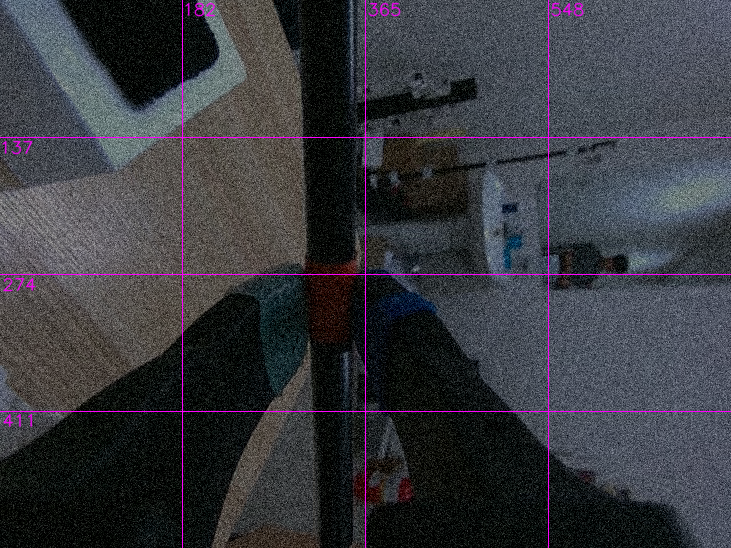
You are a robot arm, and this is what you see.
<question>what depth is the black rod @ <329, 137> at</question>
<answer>9.4 centimetres</answer>
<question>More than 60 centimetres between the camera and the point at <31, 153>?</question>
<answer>No</answer>
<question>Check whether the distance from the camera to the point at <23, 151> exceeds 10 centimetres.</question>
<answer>Yes</answer>
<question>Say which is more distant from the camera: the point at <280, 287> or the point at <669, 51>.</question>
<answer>The point at <669, 51></answer>
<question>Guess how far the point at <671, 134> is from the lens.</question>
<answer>204.7 centimetres</answer>
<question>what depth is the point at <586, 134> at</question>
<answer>217.0 centimetres</answer>
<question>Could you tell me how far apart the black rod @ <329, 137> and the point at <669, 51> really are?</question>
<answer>202.7 centimetres</answer>
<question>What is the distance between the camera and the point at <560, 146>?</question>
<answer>225.6 centimetres</answer>
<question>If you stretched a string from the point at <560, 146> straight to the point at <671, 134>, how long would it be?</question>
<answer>48.0 centimetres</answer>
